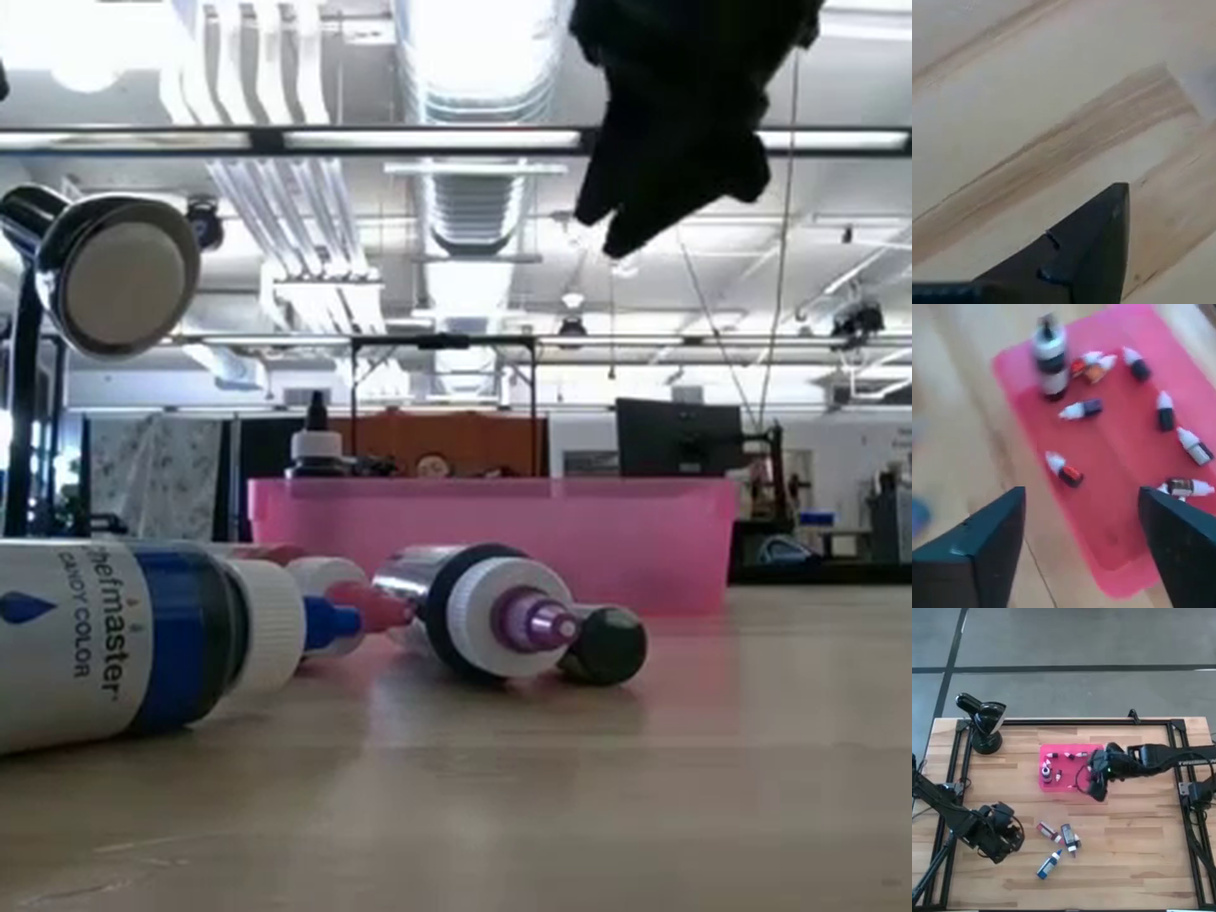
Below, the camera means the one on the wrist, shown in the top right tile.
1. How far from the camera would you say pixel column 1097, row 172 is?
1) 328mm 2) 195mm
2) 195mm
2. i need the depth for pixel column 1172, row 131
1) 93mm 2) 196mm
2) 196mm
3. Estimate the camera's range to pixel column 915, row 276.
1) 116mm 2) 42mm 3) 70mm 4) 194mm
4) 194mm
